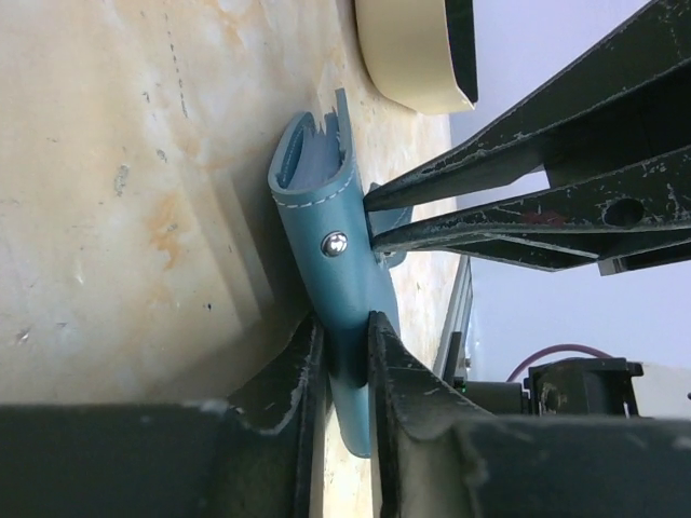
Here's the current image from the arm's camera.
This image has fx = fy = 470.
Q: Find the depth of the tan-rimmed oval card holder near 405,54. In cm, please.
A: 21.8 centimetres
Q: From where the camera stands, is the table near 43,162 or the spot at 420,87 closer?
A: the table near 43,162
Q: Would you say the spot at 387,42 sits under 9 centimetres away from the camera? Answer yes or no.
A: no
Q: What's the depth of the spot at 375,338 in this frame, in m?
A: 0.115 metres
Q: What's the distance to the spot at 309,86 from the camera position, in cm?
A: 17.1 centimetres
